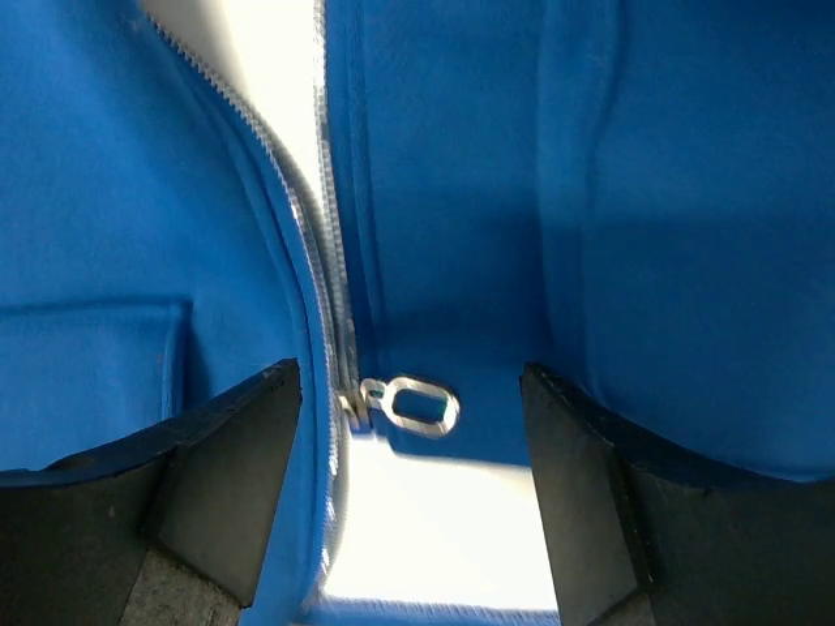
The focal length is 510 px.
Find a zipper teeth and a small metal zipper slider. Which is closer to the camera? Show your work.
Zipper teeth: at (334, 507), depth ≈ 19.5 cm
Small metal zipper slider: at (379, 394), depth ≈ 16.7 cm
Depths: 16.7 < 19.5
Closer: small metal zipper slider
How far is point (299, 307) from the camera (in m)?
0.16
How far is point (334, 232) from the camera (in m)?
0.15
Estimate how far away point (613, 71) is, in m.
0.12
